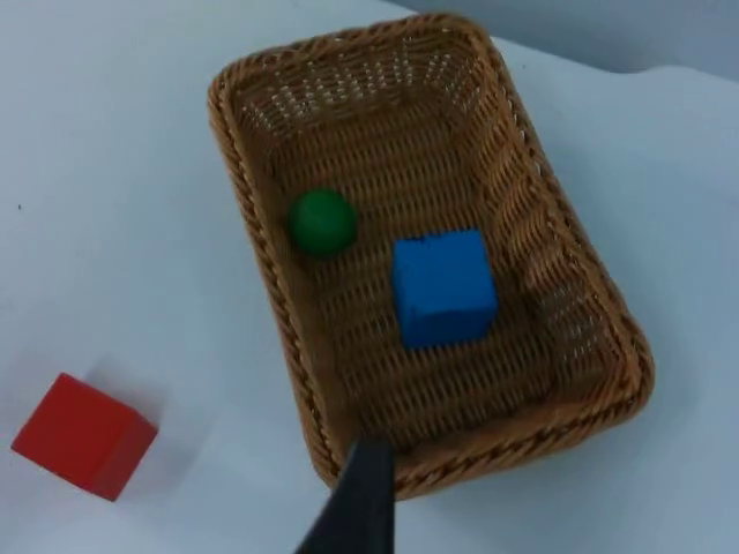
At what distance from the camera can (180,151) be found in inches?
19.76

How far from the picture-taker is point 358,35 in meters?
0.46

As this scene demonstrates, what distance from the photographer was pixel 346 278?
0.45 m

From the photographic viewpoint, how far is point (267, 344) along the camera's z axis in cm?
44.6

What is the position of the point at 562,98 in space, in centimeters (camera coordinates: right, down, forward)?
(14.5, -14.8, 52.6)

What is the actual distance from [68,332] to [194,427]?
0.340ft

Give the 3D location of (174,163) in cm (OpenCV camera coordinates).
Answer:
(-13.6, -9.5, 49.8)

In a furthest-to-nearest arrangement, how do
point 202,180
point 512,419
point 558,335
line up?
1. point 202,180
2. point 558,335
3. point 512,419

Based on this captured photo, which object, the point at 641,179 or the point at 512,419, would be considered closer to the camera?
the point at 512,419

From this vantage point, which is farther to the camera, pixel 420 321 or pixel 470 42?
pixel 470 42

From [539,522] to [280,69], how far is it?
31.7cm

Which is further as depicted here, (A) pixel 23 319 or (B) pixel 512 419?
(A) pixel 23 319

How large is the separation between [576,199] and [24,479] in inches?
15.51

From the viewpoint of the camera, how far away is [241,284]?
1.517 ft

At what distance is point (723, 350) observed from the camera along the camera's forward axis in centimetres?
45.0

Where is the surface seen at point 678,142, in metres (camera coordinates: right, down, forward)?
(0.224, -0.112, 0.512)

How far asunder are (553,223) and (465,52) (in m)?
0.14

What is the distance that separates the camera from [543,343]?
437 millimetres

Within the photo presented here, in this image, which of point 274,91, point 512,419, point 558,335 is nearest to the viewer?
point 512,419

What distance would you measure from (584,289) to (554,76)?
20.5cm

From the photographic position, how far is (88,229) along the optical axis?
0.48m

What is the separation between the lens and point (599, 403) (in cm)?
37.1

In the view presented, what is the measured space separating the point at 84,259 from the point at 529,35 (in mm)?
382
